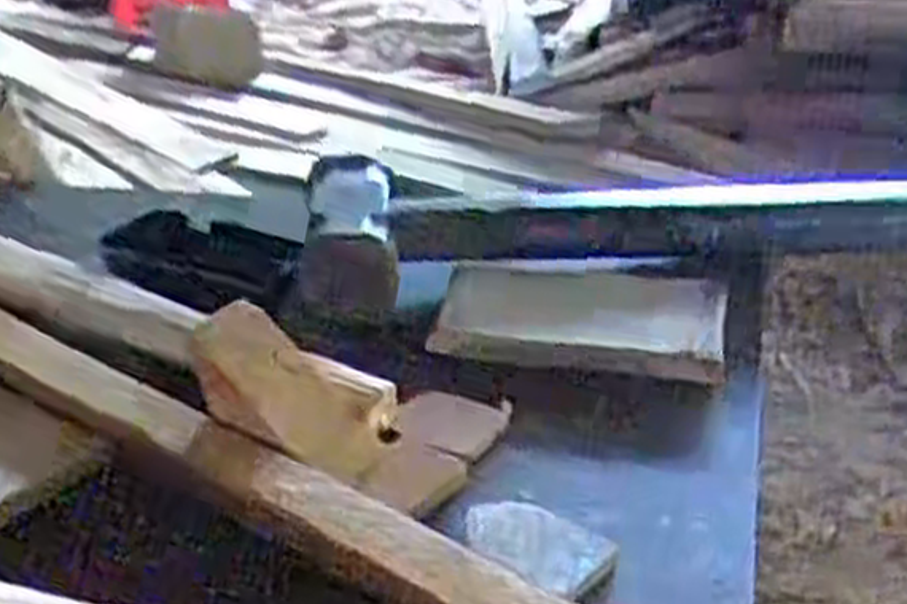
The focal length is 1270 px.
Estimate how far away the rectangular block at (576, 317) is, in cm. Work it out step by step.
Edges: (440, 307), (725, 335)
Actual span ≈ 13.9 cm
Apparent span = √((725 − 440)² + (335 − 307)²) = 286 px
Distance = focal length × actual span / apparent span = 1270 × 13.9 / 286 = 61.7 cm
